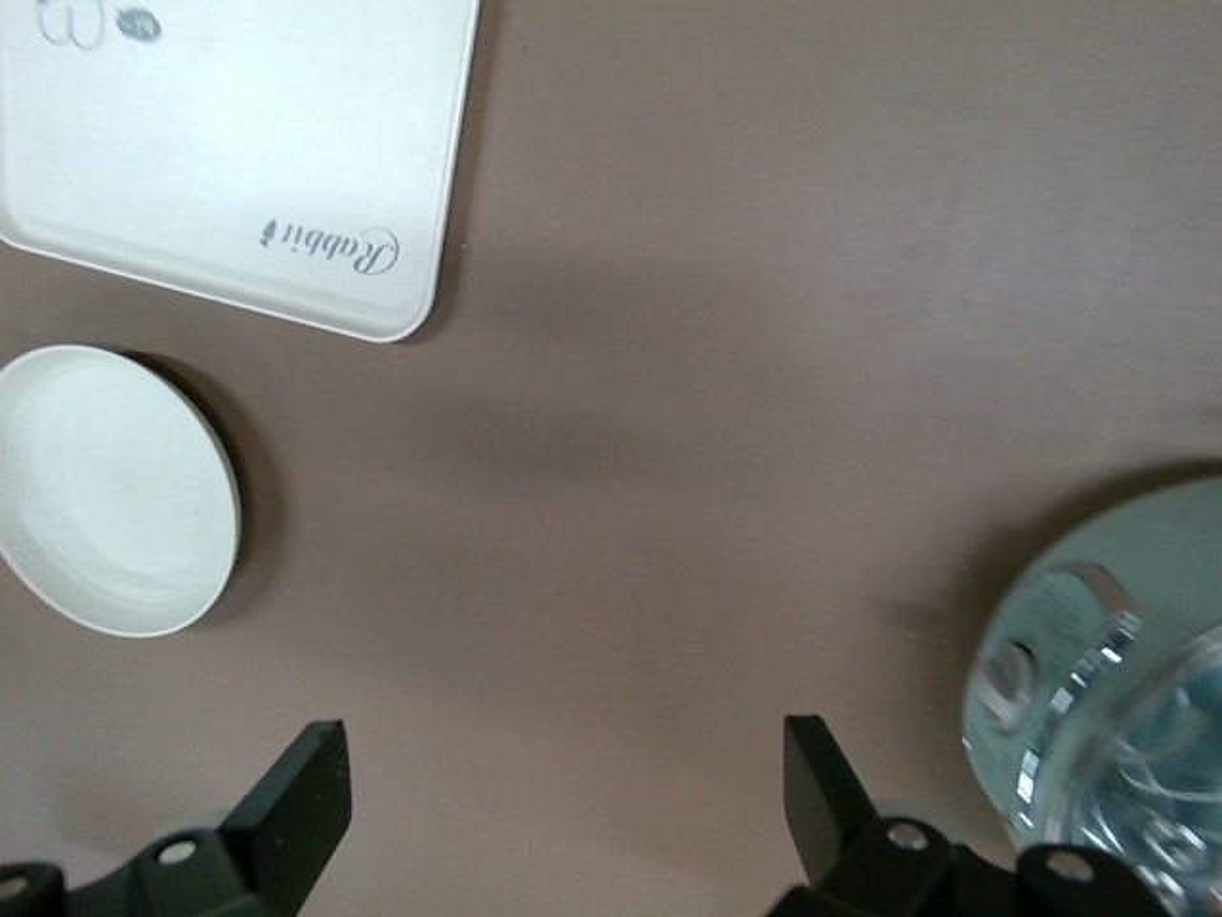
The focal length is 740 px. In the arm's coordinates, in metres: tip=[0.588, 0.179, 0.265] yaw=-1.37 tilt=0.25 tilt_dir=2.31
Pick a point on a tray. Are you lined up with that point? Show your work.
Tray: pixel (243, 153)
Where the gripper would land: (694, 454)
Gap right in the image ≈ -0.260 m
Gap up in the image ≈ 0.169 m
Image right, in the arm's axes = (cos(yaw), sin(yaw)) = (cos(-1.37), sin(-1.37)) = (0.199, -0.980)
Image up, in the arm's axes = (-sin(yaw), cos(yaw)) = (0.980, 0.199)
Move = gap right × image right + gap up × image up = -0.260 × (0.199, -0.980) + 0.169 × (0.980, 0.199) = (0.114, 0.288) m
New position = tip + move = (0.588, 0.179) + (0.114, 0.288) = (0.702, 0.467) m
Length of the move = √(0.114² + 0.288²) = 0.310 m
Lined up (within 0.02 m)? 0.310 ≥ 0.02, so no
